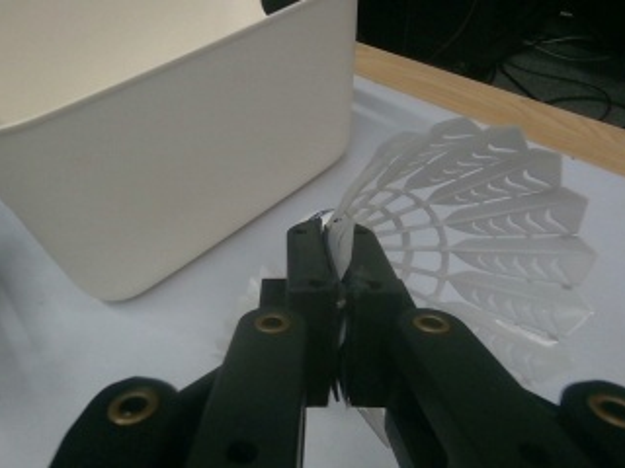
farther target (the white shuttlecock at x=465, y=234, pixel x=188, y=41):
pixel x=188, y=41
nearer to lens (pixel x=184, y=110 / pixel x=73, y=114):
pixel x=73, y=114
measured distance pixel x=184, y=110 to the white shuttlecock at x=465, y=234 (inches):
6
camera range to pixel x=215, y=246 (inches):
12
